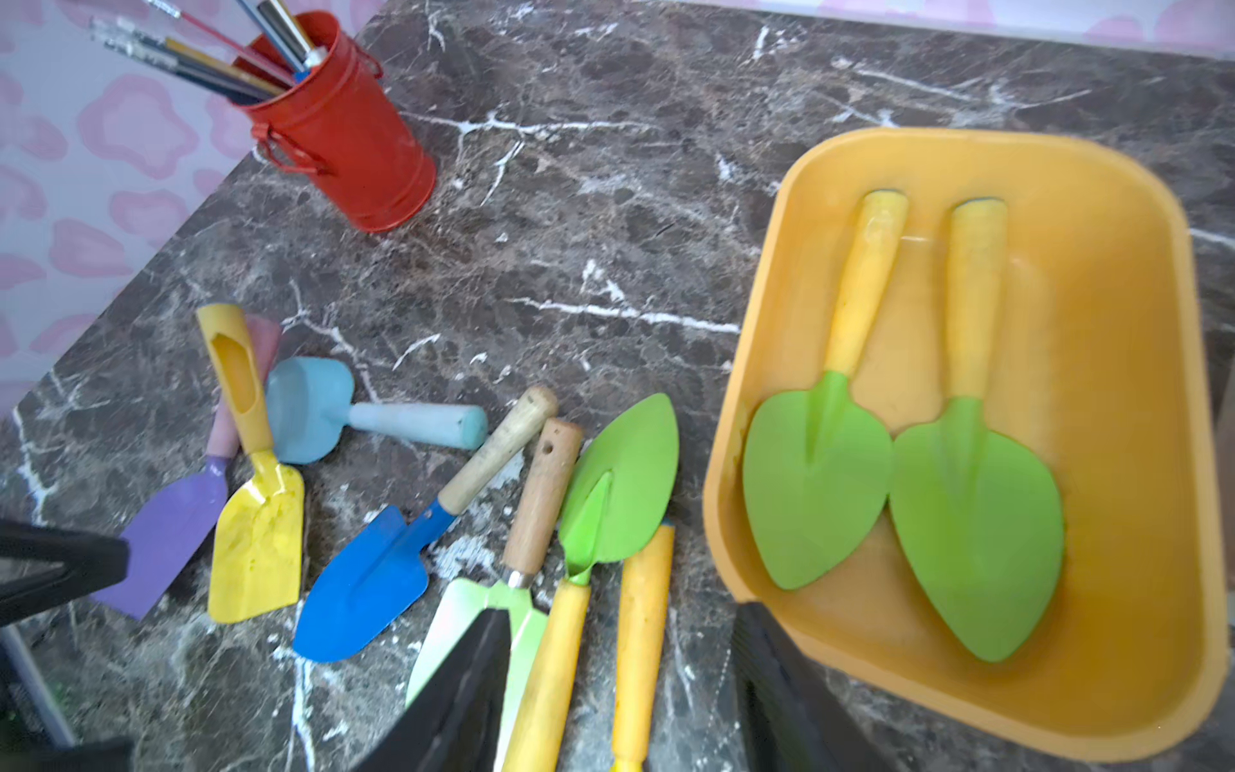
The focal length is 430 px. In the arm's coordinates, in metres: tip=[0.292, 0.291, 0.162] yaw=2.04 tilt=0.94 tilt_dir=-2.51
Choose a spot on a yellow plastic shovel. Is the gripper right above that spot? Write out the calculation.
Yellow plastic shovel: at (259, 532)
Where the gripper would land: (675, 624)
Error right in the picture ≈ -0.285 m
Error up in the picture ≈ 0.049 m
Picture right, in the arm's axes = (cos(yaw), sin(yaw)) = (cos(2.04), sin(2.04)) = (-0.452, 0.892)
Picture up, in the arm's axes = (-sin(yaw), cos(yaw)) = (-0.892, -0.452)
Move = error right × picture right + error up × picture up = -0.285 × (-0.452, 0.892) + 0.049 × (-0.892, -0.452) = (0.085, -0.276) m
Target = tip + move = (0.292, 0.291) + (0.085, -0.276) = (0.377, 0.015) m
Length of the move = √(0.085² + (-0.276)²) = 0.289 m
Lined up (within 0.02 m)? 0.289 ≥ 0.02, so no
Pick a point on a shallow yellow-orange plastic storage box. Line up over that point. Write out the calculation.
Shallow yellow-orange plastic storage box: at (1108, 687)
Where the gripper would land: (675, 624)
Error right in the picture ≈ 0.150 m
Error up in the picture ≈ -0.016 m
Picture right, in the arm's axes = (cos(yaw), sin(yaw)) = (cos(2.04), sin(2.04)) = (-0.452, 0.892)
Picture up, in the arm's axes = (-sin(yaw), cos(yaw)) = (-0.892, -0.452)
Move = error right × picture right + error up × picture up = 0.150 × (-0.452, 0.892) + (-0.016) × (-0.892, -0.452) = (-0.054, 0.141) m
Target = tip + move = (0.292, 0.291) + (-0.054, 0.141) = (0.238, 0.432) m
Length of the move = √((-0.054)² + 0.141²) = 0.151 m
Lined up to begin with (within 0.02 m)? 0.151 ≥ 0.02, so no
